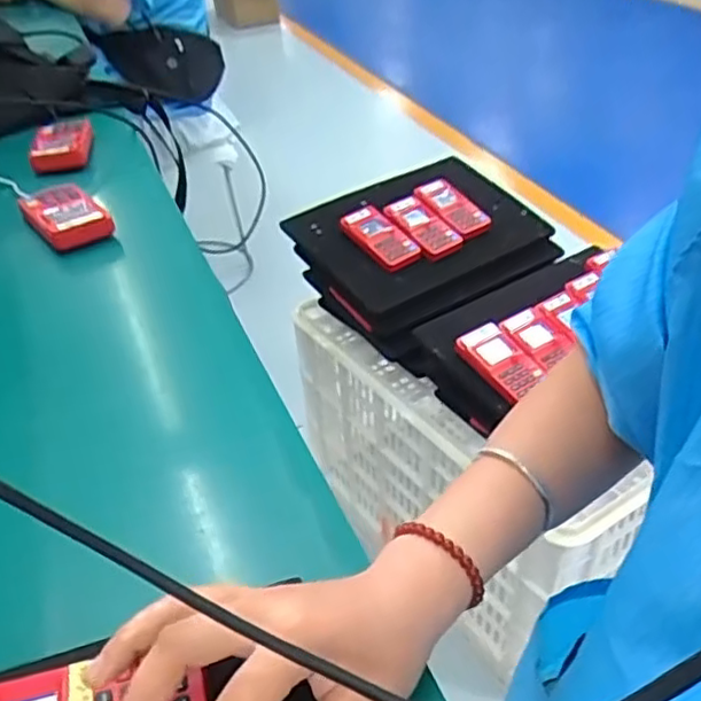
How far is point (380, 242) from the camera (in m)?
1.028
